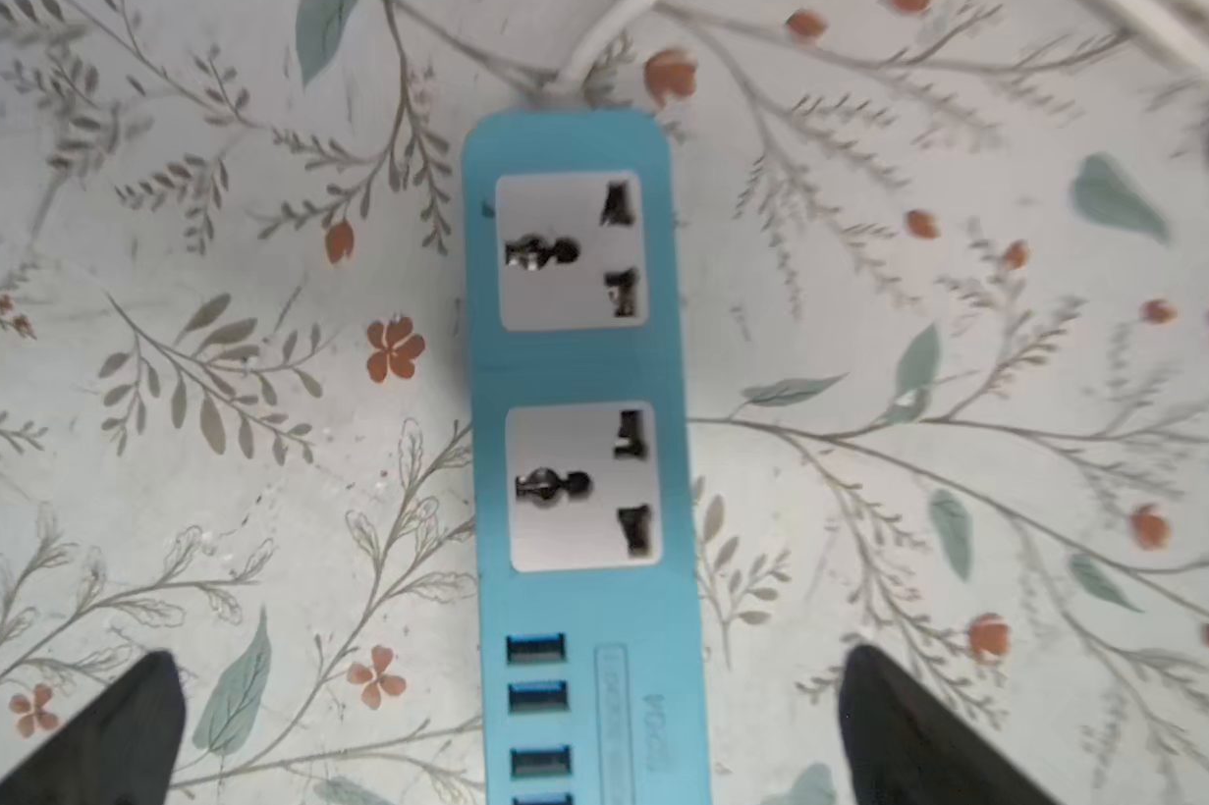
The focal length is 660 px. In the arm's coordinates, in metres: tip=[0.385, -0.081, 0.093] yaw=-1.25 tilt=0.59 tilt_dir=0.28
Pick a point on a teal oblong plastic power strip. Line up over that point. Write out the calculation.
Teal oblong plastic power strip: at (585, 496)
Where the gripper would land: (497, 589)
Offset right in the image ~ 0.020 m
Offset up in the image ~ 0.019 m
Image right, in the arm's axes = (cos(yaw), sin(yaw)) = (cos(-1.25), sin(-1.25)) = (0.315, -0.949)
Image up, in the arm's axes = (-sin(yaw), cos(yaw)) = (0.949, 0.315)
Move = offset right * image right + offset up * image up = 0.020 * (0.315, -0.949) + 0.019 * (0.949, 0.315) = (0.024, -0.013) m
New position = tip + move = (0.385, -0.081) + (0.024, -0.013) = (0.409, -0.094) m
Length of the move = sqrt(0.024**2 + (-0.013)**2) = 0.027 m
Lined up before the move (within 0.02 m)? 0.027 >= 0.02, so no
